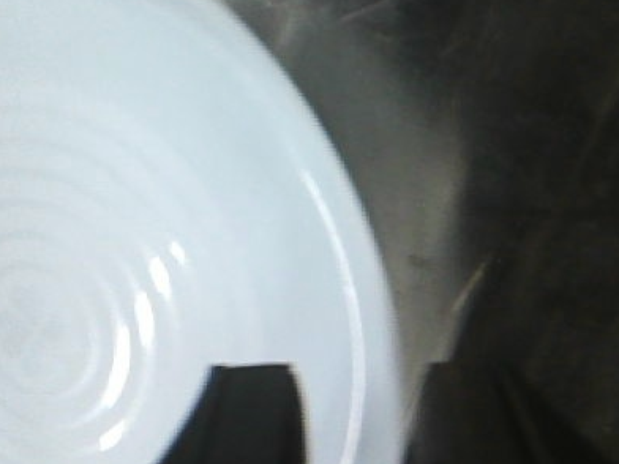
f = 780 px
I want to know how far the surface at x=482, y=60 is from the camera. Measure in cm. about 15.5cm
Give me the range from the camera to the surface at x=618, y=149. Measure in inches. about 5.9in
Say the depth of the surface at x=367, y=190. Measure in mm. about 166mm
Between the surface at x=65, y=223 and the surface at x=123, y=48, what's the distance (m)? about 0.044m
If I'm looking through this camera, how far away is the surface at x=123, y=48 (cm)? about 18.5cm
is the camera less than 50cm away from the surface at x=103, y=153 yes
